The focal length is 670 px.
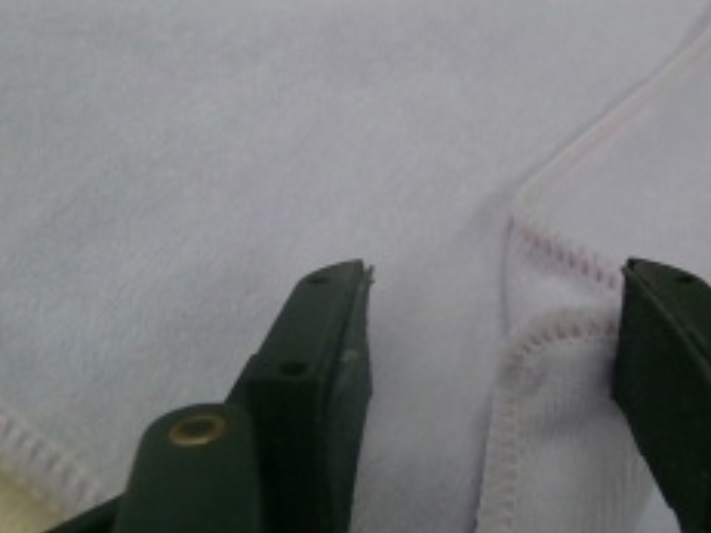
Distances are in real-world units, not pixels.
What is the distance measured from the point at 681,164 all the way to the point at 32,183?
0.501ft

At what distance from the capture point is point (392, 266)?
14.3 cm

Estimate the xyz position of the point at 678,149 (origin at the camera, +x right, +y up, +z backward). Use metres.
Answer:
(0.089, 0.032, -0.174)

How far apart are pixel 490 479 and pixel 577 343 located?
0.094 feet

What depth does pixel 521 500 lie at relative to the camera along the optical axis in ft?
0.342

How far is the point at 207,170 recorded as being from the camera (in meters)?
0.144

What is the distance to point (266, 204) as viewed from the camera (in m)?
0.144

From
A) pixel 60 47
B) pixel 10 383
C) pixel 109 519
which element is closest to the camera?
pixel 109 519

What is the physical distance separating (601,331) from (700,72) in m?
0.121

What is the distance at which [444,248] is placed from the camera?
15.0cm

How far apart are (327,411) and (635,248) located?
4.19 inches

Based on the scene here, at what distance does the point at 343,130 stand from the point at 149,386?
0.271 feet

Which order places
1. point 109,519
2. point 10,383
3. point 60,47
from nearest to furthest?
point 109,519
point 10,383
point 60,47

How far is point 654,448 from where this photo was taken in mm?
86

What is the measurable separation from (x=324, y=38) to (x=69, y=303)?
0.099 m

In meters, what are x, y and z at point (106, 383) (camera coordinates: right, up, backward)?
(-0.037, -0.018, -0.106)

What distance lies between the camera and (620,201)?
0.161 meters

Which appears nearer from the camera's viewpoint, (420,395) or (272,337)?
(272,337)

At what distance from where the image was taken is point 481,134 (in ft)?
0.563

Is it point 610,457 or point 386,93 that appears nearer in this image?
point 610,457

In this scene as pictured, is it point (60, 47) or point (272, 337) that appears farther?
point (60, 47)

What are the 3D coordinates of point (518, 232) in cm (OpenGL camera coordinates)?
(3.7, 0.8, -15.0)

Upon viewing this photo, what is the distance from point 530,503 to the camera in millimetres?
103
